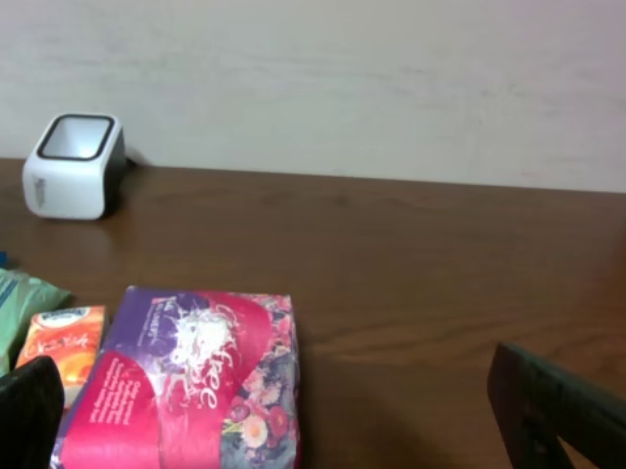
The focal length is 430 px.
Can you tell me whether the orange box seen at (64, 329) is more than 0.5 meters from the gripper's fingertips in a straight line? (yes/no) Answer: No.
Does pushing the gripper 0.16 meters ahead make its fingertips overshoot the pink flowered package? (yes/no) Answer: Yes.
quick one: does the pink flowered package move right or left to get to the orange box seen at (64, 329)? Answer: Left.
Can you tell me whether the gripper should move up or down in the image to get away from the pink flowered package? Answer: Up.
